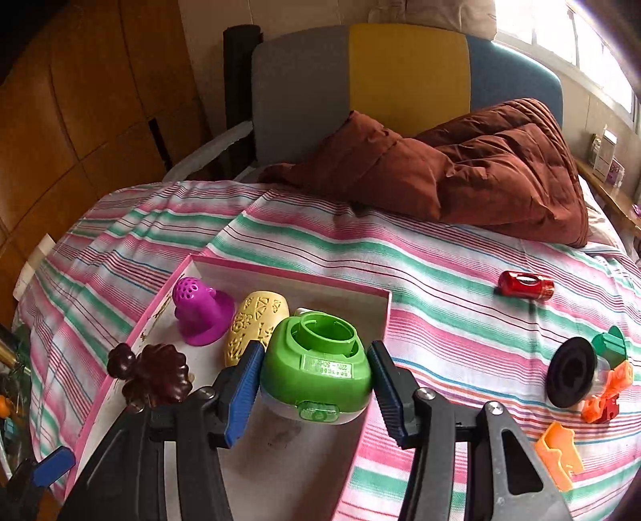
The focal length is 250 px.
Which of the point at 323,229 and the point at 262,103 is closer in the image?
the point at 323,229

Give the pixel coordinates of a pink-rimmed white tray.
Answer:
(383, 317)

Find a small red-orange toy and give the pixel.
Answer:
(607, 395)

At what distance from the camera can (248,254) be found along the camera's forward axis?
249 mm

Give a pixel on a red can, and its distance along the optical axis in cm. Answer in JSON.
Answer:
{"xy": [526, 285], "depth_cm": 16.8}

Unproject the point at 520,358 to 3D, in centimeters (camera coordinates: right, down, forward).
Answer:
(17.3, 6.6, 14.6)

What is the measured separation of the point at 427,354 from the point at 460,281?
8.7 centimetres

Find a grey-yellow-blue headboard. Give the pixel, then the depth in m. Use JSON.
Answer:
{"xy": [401, 76], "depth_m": 0.511}

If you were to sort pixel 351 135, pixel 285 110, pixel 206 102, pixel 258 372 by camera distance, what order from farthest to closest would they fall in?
pixel 206 102 → pixel 285 110 → pixel 351 135 → pixel 258 372

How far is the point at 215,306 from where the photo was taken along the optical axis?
7.59 inches

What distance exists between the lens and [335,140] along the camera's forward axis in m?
0.231

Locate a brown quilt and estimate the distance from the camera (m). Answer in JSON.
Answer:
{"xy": [461, 168], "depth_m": 0.233}

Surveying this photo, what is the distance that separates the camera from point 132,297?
23.5cm

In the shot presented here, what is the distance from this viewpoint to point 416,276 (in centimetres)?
20.5

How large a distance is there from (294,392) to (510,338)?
0.191 meters

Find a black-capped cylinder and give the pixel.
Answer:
(571,377)

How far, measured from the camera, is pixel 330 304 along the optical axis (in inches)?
7.16

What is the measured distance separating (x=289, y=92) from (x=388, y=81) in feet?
1.092

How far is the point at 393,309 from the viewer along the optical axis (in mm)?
185

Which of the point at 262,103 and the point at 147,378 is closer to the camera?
the point at 147,378

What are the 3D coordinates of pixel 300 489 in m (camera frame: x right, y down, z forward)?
(-0.009, 0.126, 0.108)

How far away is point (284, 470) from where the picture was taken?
11.7 centimetres

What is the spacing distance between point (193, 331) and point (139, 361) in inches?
2.33
